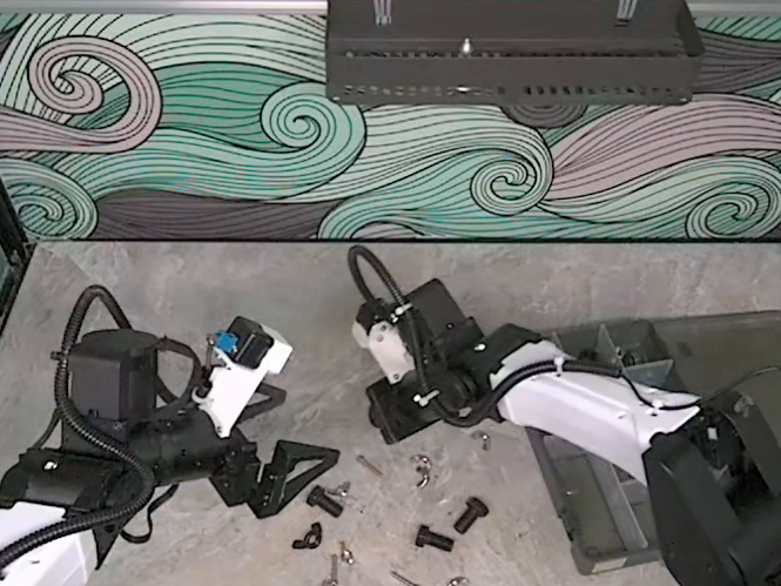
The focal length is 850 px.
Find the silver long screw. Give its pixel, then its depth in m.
(335, 559), 0.929 m
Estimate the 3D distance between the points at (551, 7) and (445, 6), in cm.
12.0
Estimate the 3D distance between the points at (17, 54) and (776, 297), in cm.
104.8
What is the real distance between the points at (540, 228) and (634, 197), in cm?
13.9
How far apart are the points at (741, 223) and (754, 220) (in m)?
0.02
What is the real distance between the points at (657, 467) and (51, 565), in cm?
38.9
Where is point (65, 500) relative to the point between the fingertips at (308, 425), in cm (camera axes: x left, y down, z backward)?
14.0, 2.0, 22.3
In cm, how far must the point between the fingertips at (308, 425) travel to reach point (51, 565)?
29.6
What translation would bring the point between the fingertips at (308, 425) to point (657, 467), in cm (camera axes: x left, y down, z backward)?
-24.9, -0.1, 22.1
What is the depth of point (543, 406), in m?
0.69
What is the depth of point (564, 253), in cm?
123.8
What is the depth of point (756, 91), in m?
1.09
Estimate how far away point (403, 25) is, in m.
0.97
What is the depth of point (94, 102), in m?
1.10
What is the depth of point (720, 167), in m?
1.18
